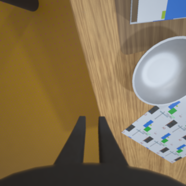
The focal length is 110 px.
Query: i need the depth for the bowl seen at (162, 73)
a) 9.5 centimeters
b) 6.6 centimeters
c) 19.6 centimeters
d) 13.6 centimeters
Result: c
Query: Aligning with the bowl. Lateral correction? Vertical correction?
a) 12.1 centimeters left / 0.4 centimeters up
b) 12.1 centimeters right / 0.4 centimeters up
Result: b
